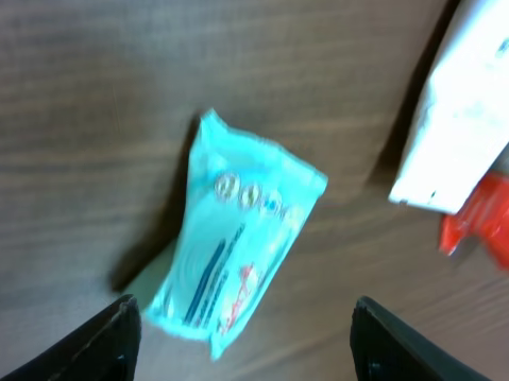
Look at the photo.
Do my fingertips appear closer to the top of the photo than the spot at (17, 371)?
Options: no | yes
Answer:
yes
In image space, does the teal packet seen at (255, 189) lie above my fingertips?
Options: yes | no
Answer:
yes
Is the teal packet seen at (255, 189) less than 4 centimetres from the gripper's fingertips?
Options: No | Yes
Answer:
No
